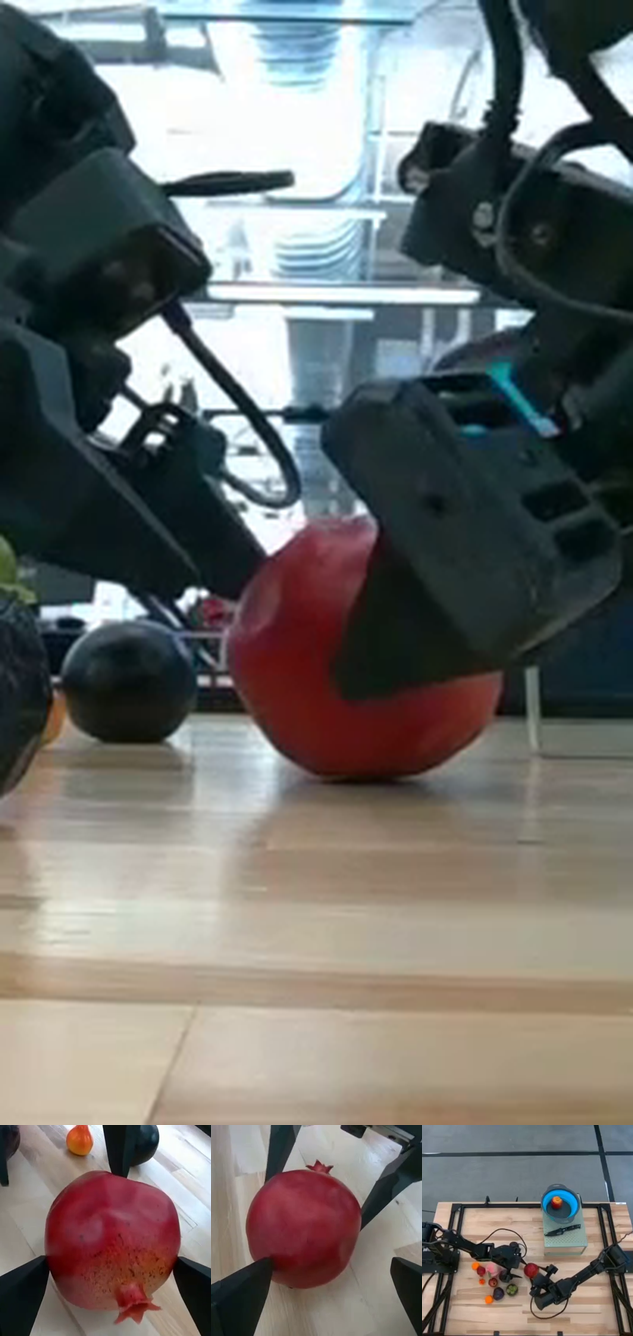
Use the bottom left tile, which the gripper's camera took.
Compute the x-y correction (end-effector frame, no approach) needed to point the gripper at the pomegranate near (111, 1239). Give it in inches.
0.1 to the left / 1.0 up
